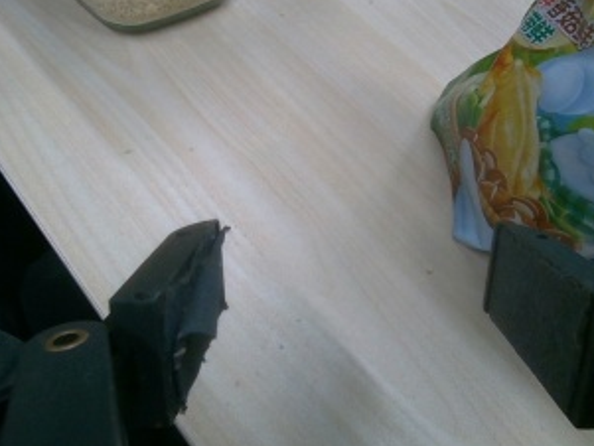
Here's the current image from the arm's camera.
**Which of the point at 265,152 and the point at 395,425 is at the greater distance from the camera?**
The point at 265,152

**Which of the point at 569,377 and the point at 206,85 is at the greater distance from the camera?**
The point at 206,85

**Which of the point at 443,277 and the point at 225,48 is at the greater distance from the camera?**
The point at 225,48

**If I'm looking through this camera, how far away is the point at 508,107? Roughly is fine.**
~14 cm

